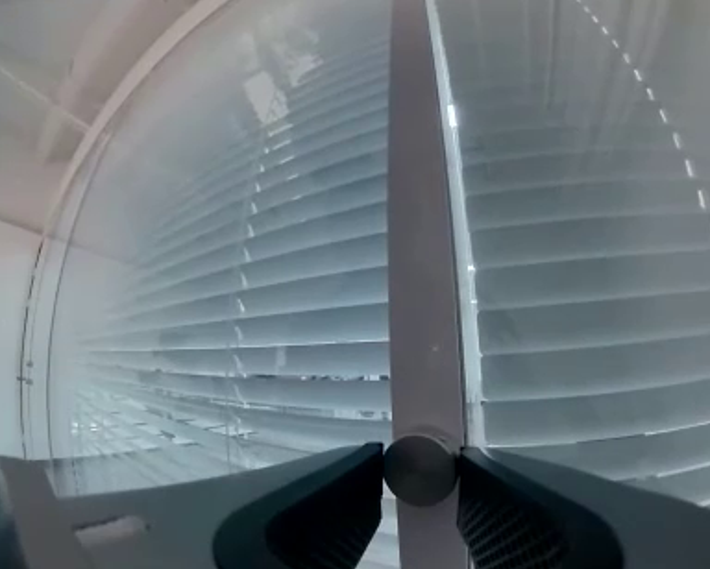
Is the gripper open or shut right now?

It's partly open, with its two fingertips on either side of a round grey piece.

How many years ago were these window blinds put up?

The photo can't show how old the blinds are or when they were installed.

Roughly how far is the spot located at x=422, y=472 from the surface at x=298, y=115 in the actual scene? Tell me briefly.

Around 32.8 cm, point to point.

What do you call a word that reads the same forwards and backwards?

It's called a palindrome, like "level".

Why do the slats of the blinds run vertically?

They don't; the slats of the blinds run horizontally.

